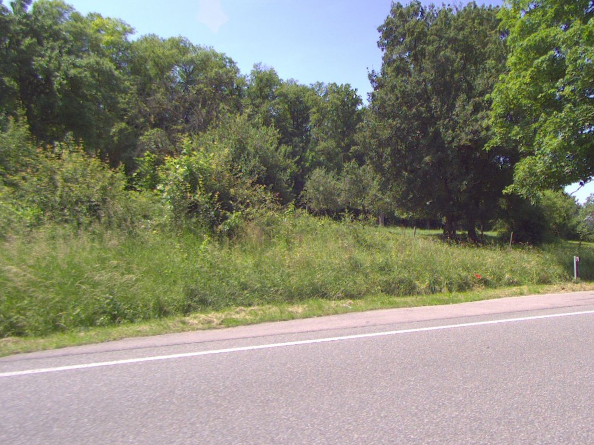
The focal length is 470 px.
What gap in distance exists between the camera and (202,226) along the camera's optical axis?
14.2m

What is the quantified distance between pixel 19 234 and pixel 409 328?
311 inches

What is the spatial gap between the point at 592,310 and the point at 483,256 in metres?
9.69

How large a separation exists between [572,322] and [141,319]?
7547 mm

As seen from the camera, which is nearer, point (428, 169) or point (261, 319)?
point (261, 319)

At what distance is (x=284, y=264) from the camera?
1294cm

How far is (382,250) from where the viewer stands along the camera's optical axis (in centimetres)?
1517

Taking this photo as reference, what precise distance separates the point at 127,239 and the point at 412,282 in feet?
27.4

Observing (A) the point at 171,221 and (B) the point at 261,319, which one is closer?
(B) the point at 261,319

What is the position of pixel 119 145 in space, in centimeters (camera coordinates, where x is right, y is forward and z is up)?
(-1890, 5223, 790)

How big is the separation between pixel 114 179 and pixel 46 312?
523cm

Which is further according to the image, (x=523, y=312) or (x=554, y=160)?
(x=554, y=160)

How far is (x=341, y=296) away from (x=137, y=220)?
598 centimetres

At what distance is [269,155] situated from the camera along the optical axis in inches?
1241

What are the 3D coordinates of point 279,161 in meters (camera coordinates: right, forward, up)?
(-1.18, 33.00, 4.04)

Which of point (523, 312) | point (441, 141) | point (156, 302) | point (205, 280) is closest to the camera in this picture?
point (523, 312)

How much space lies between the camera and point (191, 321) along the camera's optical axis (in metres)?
7.66

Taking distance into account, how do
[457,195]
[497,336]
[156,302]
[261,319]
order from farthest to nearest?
[457,195] → [156,302] → [261,319] → [497,336]

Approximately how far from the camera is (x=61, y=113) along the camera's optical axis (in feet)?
103

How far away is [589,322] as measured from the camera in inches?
315

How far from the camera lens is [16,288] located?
918 centimetres

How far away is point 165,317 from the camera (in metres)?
8.31

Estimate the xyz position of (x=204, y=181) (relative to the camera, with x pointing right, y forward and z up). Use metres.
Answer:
(-3.05, 15.96, 1.31)
